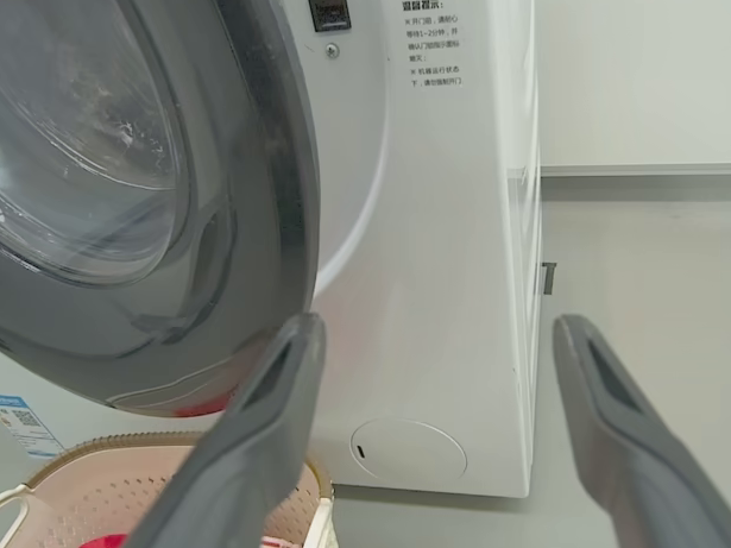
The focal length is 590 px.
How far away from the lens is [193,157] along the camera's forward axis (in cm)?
29.8

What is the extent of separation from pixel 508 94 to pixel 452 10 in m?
0.062

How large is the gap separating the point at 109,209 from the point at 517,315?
312 mm

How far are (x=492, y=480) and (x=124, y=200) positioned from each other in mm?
383

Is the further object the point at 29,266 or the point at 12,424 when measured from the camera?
the point at 12,424

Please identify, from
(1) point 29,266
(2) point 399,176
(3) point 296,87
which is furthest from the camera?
(1) point 29,266

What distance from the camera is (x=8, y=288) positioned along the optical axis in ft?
1.539

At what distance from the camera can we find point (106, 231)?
0.454 metres

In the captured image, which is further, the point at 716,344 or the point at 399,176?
the point at 716,344

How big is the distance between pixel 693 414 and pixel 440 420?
0.308 meters

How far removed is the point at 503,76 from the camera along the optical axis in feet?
1.113

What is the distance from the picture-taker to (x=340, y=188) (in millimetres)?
393

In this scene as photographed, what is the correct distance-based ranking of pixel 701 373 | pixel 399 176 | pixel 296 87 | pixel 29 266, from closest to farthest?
pixel 296 87 → pixel 399 176 → pixel 29 266 → pixel 701 373

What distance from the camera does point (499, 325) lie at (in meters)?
0.419

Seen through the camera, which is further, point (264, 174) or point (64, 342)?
point (64, 342)

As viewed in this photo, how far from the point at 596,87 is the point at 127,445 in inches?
30.43

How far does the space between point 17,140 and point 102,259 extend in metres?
0.114

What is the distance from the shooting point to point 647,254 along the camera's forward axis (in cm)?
85.2

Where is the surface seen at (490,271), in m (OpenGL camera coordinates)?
(0.085, 0.002, -0.397)

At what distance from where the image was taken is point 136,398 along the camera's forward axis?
443 mm

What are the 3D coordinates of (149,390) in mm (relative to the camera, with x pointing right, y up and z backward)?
(-154, -84, -431)

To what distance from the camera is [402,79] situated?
13.45 inches

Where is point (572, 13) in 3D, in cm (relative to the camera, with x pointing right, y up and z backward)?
(28.8, 36.1, -82.7)
